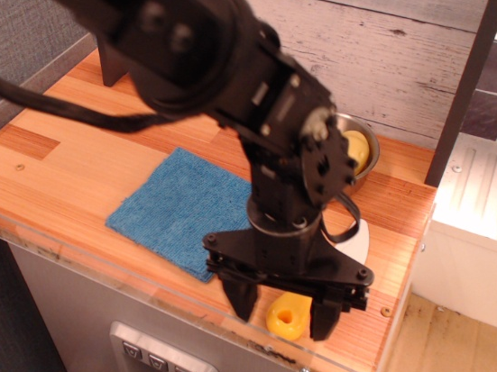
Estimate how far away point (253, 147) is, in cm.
28.3
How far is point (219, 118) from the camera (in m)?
0.20
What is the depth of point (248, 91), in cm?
20.6
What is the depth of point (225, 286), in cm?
34.4
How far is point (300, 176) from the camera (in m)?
0.26
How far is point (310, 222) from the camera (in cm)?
28.4
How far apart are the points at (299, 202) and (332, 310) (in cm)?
8.3
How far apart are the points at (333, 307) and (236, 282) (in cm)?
6.0
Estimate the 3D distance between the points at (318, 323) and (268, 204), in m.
0.10
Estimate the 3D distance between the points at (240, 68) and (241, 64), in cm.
0.1
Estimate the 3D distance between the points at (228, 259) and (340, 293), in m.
0.07
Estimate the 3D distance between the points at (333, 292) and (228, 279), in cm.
6.3
